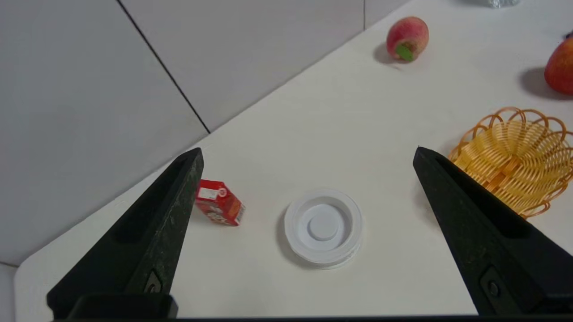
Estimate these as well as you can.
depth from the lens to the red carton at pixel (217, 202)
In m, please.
In this image, the depth of the red carton at pixel (217, 202) is roughly 0.381 meters.
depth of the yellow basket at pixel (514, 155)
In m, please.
In this image, the depth of the yellow basket at pixel (514, 155) is roughly 0.375 meters.
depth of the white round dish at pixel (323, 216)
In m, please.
In this image, the depth of the white round dish at pixel (323, 216) is roughly 0.399 meters.
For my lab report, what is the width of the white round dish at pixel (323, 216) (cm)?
The breadth of the white round dish at pixel (323, 216) is about 10.1 centimeters.
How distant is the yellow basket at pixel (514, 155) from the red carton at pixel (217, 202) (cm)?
The real-world distance between the red carton at pixel (217, 202) and the yellow basket at pixel (514, 155) is approximately 39.5 centimeters.
